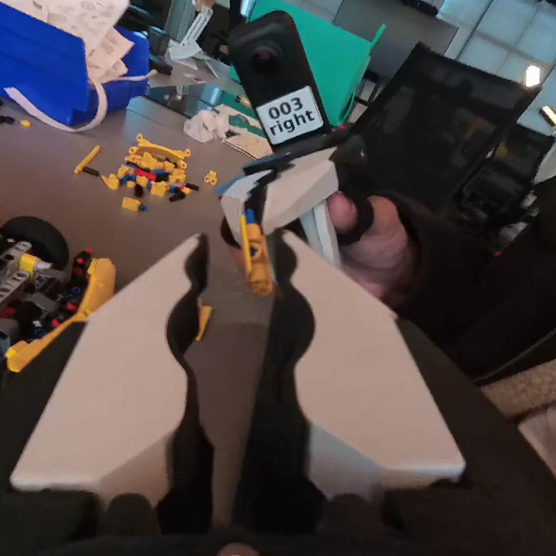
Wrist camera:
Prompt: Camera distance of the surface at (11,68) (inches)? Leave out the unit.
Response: 18.1

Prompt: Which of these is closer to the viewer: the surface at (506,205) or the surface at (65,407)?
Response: surface at (65,407)

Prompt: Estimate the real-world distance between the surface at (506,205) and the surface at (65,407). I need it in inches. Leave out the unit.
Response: 149.9

